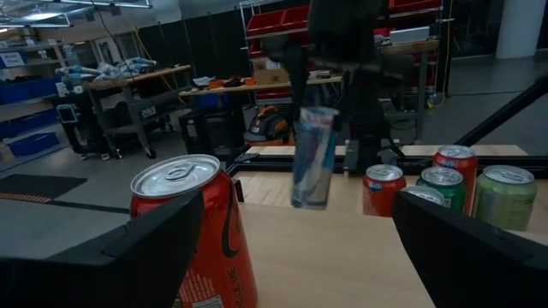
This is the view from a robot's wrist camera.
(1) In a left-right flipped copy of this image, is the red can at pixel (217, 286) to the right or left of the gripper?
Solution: right
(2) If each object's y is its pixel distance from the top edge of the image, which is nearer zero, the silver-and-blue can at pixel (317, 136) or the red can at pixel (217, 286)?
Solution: the silver-and-blue can
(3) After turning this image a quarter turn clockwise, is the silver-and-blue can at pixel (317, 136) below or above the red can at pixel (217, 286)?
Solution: below
